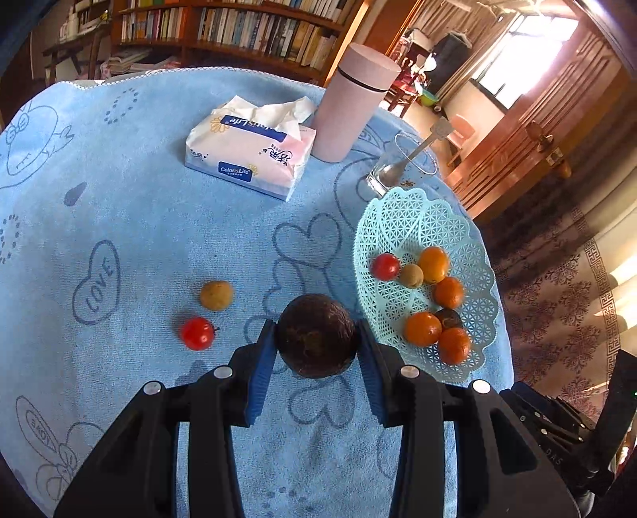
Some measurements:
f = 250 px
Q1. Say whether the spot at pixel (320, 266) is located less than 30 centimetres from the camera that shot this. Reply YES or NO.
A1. YES

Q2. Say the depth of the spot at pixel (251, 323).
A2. about 19.8 centimetres

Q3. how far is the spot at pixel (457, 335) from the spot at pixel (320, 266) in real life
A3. about 15.5 centimetres

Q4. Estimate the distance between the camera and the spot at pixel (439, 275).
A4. about 25.7 centimetres

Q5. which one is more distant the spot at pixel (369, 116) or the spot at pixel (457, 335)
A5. the spot at pixel (369, 116)

